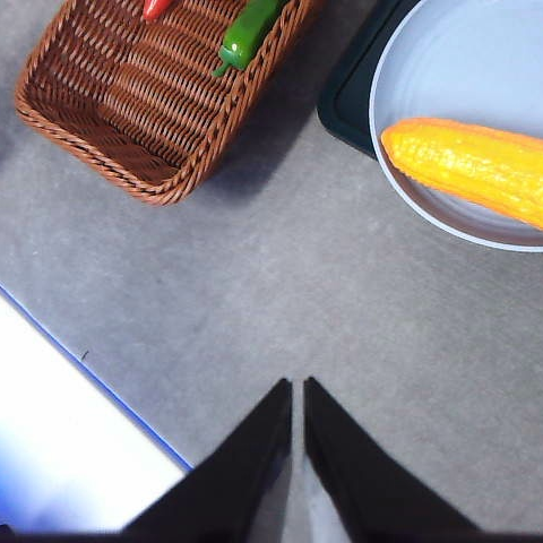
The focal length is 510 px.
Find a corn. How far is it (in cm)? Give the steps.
Pixel: (500, 174)
Edges: (487, 207), (512, 132)
Size in the image = sqrt((512 - 487)^2 + (207 - 132)^2) = 79 px
Physical size: about 4.3 cm
Depth = focal length * physical size / size in the image = 510 * 4.3 / 79 = 27.8 cm
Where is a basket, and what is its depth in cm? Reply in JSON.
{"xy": [152, 113], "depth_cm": 42.2}
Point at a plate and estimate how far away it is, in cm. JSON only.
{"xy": [513, 58], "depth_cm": 33.7}
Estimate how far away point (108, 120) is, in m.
0.437
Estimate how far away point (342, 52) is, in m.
0.386
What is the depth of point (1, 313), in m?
0.446
